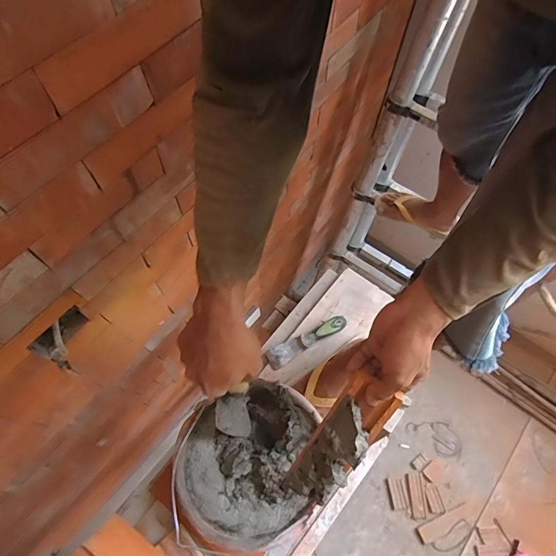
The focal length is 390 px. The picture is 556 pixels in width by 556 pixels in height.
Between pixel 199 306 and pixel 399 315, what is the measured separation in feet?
0.676

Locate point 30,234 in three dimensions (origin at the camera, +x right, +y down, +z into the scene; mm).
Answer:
(-320, -57, 508)

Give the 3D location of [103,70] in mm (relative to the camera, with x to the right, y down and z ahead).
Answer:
(-200, -239, 452)

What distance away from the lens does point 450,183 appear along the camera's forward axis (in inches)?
41.02

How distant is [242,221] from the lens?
380 mm

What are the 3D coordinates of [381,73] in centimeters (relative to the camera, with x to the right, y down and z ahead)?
(31.4, -62.2, 119.5)

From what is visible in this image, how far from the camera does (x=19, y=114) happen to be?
40.6 cm

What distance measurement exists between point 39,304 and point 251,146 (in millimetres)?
438

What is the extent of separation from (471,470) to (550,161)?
1711 millimetres

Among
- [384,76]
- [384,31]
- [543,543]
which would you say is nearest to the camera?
[384,31]

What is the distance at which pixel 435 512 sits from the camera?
1.584 m

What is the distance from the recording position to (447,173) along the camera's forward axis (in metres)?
1.024

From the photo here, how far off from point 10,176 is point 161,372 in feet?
2.703

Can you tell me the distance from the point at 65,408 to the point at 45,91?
67.5 centimetres

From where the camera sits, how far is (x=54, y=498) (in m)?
1.098

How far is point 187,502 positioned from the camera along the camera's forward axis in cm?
59.5

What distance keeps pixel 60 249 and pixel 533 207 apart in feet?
1.901

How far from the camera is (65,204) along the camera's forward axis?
0.525 m

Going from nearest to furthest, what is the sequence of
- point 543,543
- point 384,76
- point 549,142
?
point 549,142, point 384,76, point 543,543

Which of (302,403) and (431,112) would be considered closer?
(302,403)

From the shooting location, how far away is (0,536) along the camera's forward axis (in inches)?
37.35

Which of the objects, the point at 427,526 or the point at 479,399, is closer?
the point at 427,526

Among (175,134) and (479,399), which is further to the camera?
(479,399)
